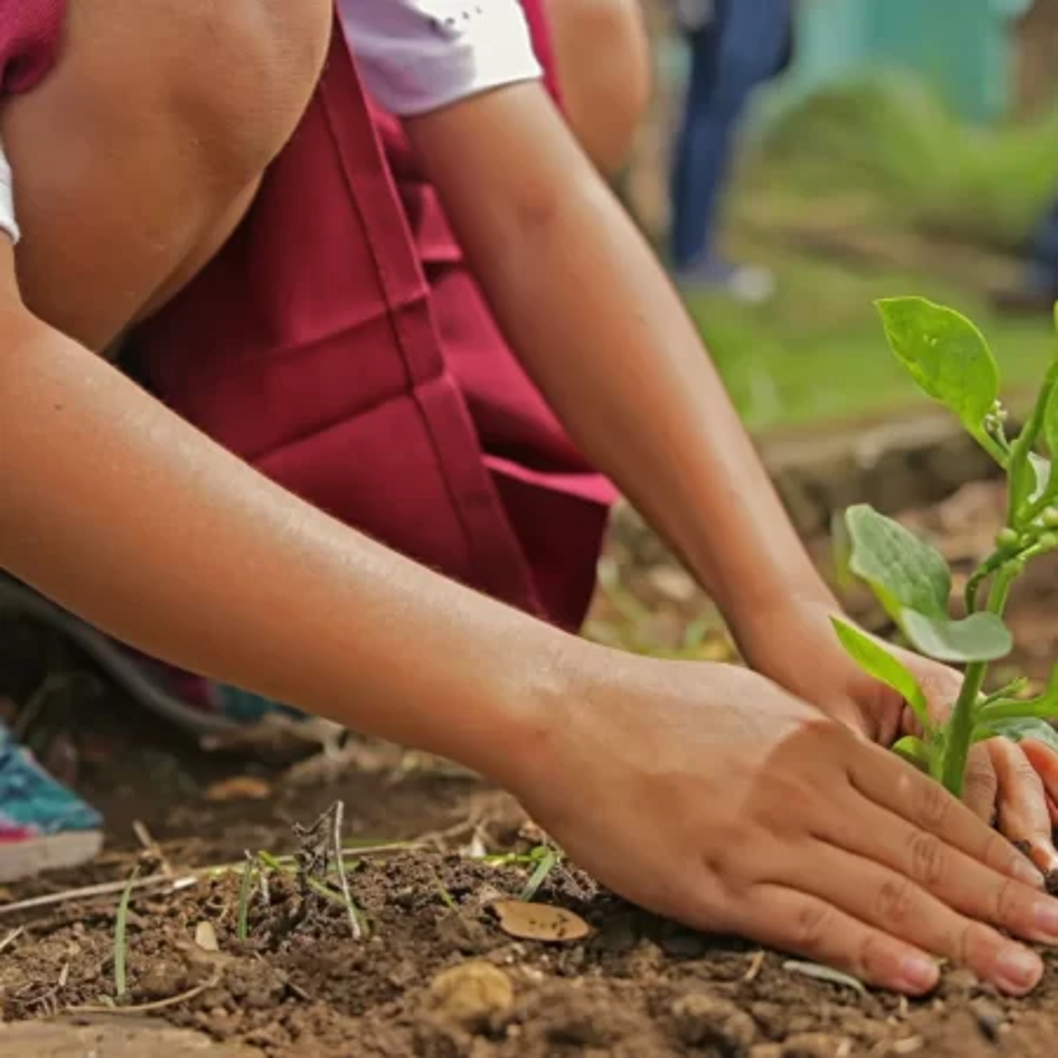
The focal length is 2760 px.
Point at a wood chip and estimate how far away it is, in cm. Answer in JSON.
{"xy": [539, 922], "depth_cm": 85.1}
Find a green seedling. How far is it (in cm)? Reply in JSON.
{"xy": [123, 941], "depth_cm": 88.8}
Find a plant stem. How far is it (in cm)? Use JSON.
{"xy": [972, 694], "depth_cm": 82.7}
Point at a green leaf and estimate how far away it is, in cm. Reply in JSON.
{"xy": [943, 358], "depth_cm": 81.7}
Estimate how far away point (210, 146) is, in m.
0.977
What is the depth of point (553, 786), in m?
0.824
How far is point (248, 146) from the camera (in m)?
0.986
